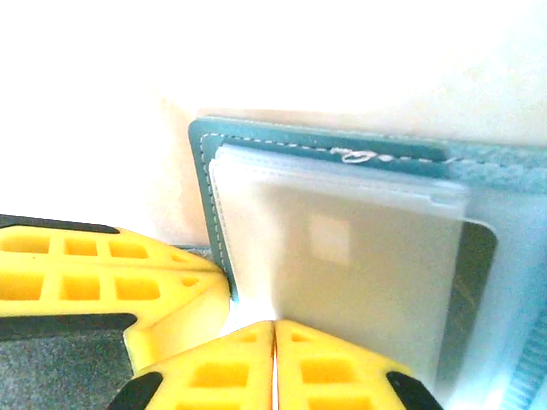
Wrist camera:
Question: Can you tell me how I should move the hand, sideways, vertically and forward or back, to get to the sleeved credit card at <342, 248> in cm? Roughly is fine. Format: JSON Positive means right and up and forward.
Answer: {"right_cm": 1, "up_cm": 4, "forward_cm": -1}

